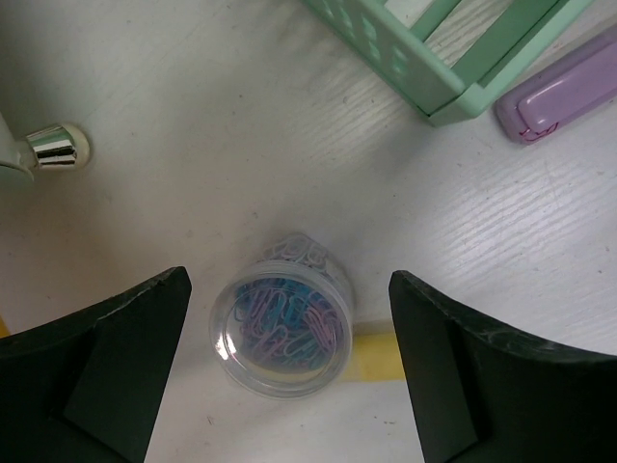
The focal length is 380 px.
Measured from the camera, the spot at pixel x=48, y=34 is 0.20 m away.
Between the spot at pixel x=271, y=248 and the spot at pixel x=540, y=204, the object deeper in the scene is the spot at pixel x=271, y=248.
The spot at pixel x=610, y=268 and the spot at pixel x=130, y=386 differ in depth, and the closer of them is the spot at pixel x=130, y=386.
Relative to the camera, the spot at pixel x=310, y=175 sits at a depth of 0.19 m.
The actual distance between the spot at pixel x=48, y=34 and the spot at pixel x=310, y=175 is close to 0.16 m.
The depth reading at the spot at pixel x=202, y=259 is 0.21 m.
